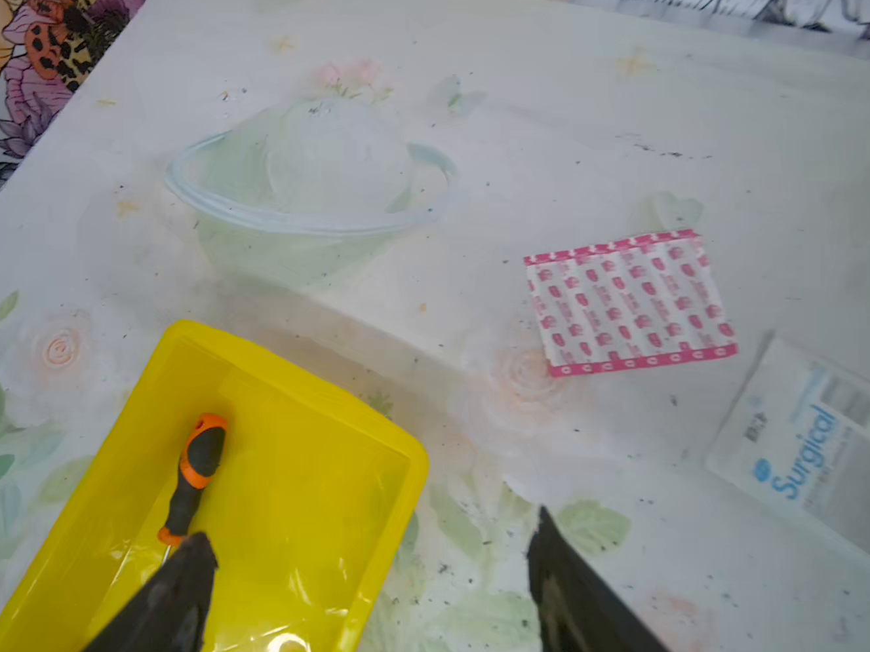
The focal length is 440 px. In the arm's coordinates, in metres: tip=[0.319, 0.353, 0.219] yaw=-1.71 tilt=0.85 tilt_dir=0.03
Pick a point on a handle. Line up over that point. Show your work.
Handle: pixel (194, 477)
Going straight down, the gripper lands at: (428, 507)
Error right in the image ~ -0.150 m
Error up in the image ~ 0.018 m
Image right, in the arm's axes = (cos(yaw), sin(yaw)) = (cos(-1.71), sin(-1.71)) = (-0.139, -0.990)
Image up, in the arm's axes = (-sin(yaw), cos(yaw)) = (0.990, -0.139)
Move = error right * image right + error up * image up = -0.150 * (-0.139, -0.990) + 0.018 * (0.990, -0.139) = (0.039, 0.146) m
Target = tip + move = (0.319, 0.353) + (0.039, 0.146) = (0.358, 0.499) m
Distance to move = sqrt(0.039**2 + 0.146**2) = 0.151 m
Lined up to begin with (within 0.02 m)? 0.151 >= 0.02, so no
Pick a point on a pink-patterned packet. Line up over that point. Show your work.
Pink-patterned packet: pixel (629, 303)
Going straight down, the gripper lands at: (428, 507)
Error right in the image ~ 0.146 m
Error up in the image ~ 0.120 m
Image right, in the arm's axes = (cos(yaw), sin(yaw)) = (cos(-1.71), sin(-1.71)) = (-0.139, -0.990)
Image up, in the arm's axes = (-sin(yaw), cos(yaw)) = (0.990, -0.139)
Move = error right * image right + error up * image up = 0.146 * (-0.139, -0.990) + 0.120 * (0.990, -0.139) = (0.099, -0.161) m
Target = tip + move = (0.319, 0.353) + (0.099, -0.161) = (0.418, 0.192) m
Distance to move = sqrt(0.099**2 + (-0.161)**2) = 0.189 m
Lined up to begin with (within 0.02 m)? 0.189 >= 0.02, so no
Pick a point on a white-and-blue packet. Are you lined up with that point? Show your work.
White-and-blue packet: pixel (844, 468)
Going straight down, the gripper lands at: (428, 507)
Error right in the image ~ 0.238 m
Error up in the image ~ 0.019 m
Image right, in the arm's axes = (cos(yaw), sin(yaw)) = (cos(-1.71), sin(-1.71)) = (-0.139, -0.990)
Image up, in the arm's axes = (-sin(yaw), cos(yaw)) = (0.990, -0.139)
Move = error right * image right + error up * image up = 0.238 * (-0.139, -0.990) + 0.019 * (0.990, -0.139) = (-0.014, -0.238) m
Target = tip + move = (0.319, 0.353) + (-0.014, -0.238) = (0.305, 0.115) m
Distance to move = sqrt((-0.014)**2 + (-0.238)**2) = 0.238 m
Lined up (within 0.02 m)? 0.238 >= 0.02, so no
